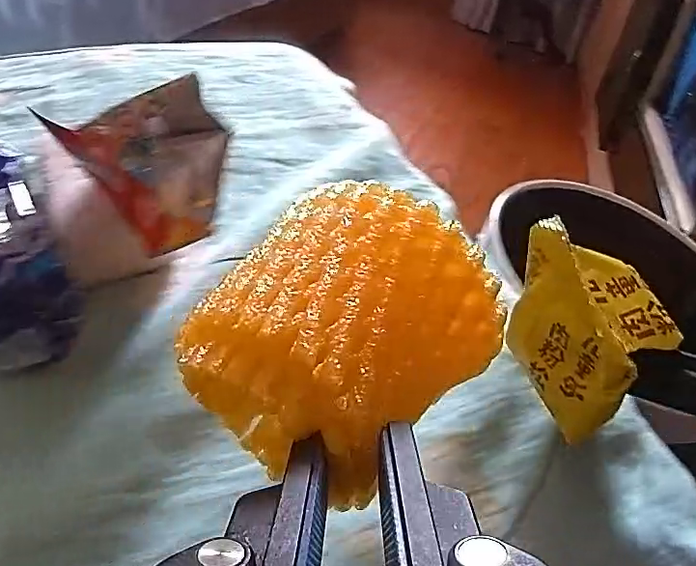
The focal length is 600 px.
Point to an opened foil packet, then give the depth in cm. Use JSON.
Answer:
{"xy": [153, 168], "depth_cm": 18.7}

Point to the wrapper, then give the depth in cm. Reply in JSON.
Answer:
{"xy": [588, 323], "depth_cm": 16.7}

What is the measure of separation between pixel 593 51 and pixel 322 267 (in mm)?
2106

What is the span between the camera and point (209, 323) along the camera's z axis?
0.119m

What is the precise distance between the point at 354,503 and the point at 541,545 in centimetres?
8.2

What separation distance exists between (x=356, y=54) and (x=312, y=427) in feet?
5.874

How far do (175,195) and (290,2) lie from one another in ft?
3.968

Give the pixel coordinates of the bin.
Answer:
[626,255]

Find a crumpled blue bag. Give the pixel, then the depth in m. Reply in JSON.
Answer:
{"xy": [9, 265], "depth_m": 0.153}

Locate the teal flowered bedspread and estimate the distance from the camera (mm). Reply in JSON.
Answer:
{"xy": [9, 488], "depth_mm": 145}

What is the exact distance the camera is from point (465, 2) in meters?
2.259

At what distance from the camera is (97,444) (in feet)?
0.535

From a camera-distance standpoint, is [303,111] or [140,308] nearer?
[140,308]

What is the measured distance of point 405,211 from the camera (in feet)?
0.451

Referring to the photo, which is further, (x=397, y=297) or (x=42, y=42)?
(x=42, y=42)

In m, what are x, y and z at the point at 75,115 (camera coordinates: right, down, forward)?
(-0.150, -0.093, 0.296)

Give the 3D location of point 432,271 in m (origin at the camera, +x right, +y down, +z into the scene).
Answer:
(0.018, -0.002, 0.129)

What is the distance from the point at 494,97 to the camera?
5.745 ft

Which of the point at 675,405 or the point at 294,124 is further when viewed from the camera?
the point at 294,124

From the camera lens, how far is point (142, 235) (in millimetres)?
195

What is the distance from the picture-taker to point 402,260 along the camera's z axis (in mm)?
126

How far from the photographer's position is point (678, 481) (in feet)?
0.653

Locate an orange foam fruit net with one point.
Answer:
[342,323]
